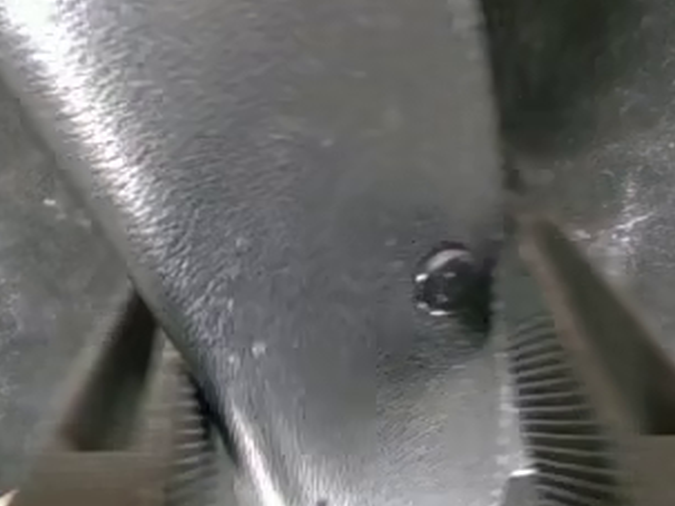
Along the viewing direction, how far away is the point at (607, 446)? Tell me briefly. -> 7.7 cm, roughly.
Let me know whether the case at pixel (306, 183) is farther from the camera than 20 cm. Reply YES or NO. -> NO
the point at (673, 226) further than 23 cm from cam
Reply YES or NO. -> NO
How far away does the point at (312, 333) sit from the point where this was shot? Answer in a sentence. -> I'd say 9.0 cm.
